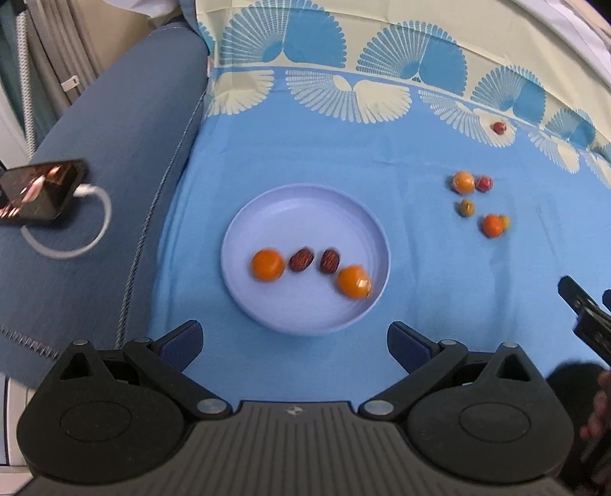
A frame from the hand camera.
Asked which side of the red fruit at (484, 183) the round orange at (266, 264) is on, which answer would be the truth, left or right? -> left
Which would use up less space in a suitcase: the round orange at (266, 264) or the lilac plate at (287, 219)? -> the round orange
Placing ten identical items end to end, which would make the shorter row: ten of the lilac plate at (287, 219) or the round orange at (266, 264)? -> the round orange
If the robot collected items in top-down order as shown in the photo, which of the red fruit at (484, 183) or the round orange at (266, 264) would be collected later? -> the round orange
If this photo were printed on thin paper and viewed from the printed side, on which side would the red fruit at (484, 183) be: left or right? -> right
